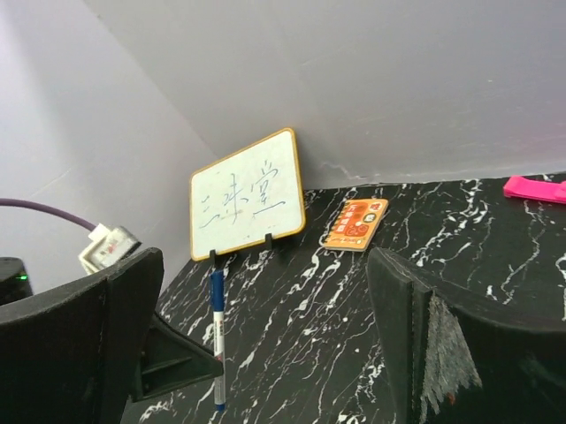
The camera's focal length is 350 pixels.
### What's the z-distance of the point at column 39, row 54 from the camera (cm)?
67.1 cm

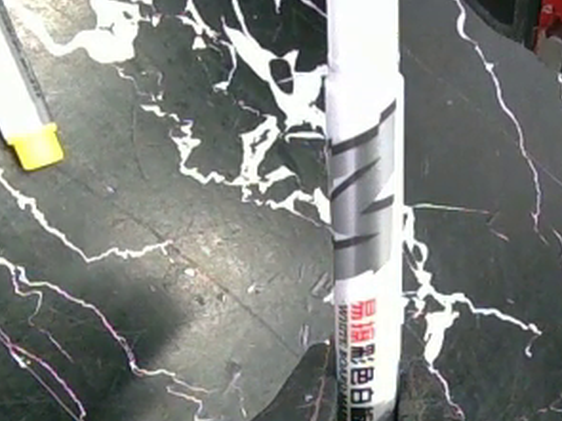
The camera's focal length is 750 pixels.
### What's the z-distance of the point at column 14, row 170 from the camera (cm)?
17.6 cm

